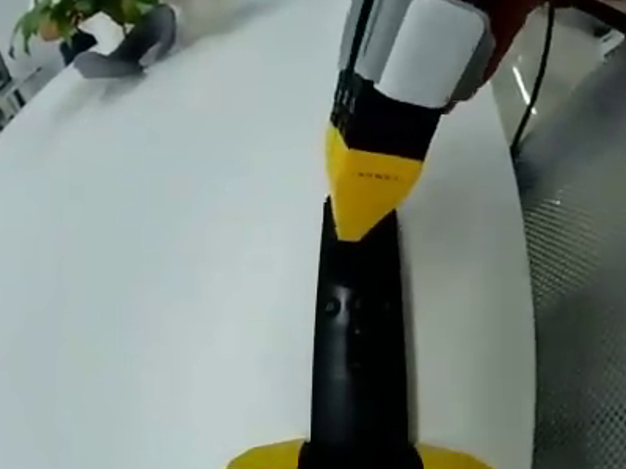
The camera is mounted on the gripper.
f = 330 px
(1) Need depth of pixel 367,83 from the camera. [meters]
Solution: roughly 0.086 m
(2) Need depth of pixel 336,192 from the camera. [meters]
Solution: roughly 0.113 m
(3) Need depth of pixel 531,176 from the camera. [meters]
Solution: roughly 0.186 m
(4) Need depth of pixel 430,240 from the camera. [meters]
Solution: roughly 0.163 m
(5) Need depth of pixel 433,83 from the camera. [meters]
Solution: roughly 0.078 m
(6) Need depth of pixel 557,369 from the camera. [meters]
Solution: roughly 0.121 m
